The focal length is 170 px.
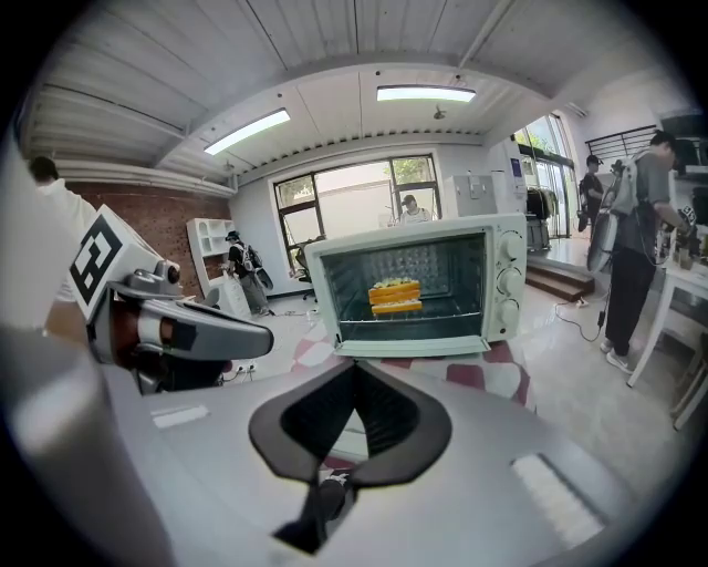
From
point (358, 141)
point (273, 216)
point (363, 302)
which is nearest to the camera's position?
point (363, 302)

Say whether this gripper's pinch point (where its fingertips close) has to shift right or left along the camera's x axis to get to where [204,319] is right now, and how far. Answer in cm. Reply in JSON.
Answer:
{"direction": "left", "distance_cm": 9.6}

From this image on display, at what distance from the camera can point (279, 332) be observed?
82.38 inches

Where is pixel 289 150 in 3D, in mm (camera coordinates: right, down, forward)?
(-1331, -2576, 2686)

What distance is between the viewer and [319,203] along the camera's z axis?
3411mm

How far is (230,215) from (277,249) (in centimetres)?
154.9

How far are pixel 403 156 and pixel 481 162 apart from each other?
174.9 centimetres

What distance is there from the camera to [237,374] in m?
1.300

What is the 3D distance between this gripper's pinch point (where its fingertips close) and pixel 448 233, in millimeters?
257

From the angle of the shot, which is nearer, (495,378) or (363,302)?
(495,378)

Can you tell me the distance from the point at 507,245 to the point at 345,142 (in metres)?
3.768

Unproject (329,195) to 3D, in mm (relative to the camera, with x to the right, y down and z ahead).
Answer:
(-596, -1842, 3382)

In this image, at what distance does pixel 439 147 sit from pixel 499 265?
156.75 inches

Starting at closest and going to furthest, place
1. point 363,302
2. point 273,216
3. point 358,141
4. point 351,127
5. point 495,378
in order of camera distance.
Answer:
point 495,378 < point 363,302 < point 351,127 < point 358,141 < point 273,216

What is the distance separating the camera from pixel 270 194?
126.11 inches

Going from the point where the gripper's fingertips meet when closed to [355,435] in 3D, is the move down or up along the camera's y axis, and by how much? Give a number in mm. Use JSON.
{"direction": "down", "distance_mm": 190}

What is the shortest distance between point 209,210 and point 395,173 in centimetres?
406.0

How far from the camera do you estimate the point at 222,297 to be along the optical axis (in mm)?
2389

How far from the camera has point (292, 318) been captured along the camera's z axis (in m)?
2.490

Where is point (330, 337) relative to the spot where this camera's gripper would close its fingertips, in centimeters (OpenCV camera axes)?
(-5.6, 8.4, 28.1)

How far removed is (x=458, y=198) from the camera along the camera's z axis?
256.3cm

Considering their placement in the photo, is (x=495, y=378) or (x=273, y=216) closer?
(x=495, y=378)

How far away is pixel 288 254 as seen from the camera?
11.841 feet

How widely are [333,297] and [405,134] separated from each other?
3.909 m

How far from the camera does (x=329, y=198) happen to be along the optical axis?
3.398 m

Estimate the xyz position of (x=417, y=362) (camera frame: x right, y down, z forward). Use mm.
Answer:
(127, 172, 317)

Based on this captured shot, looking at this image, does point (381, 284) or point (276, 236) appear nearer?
point (381, 284)
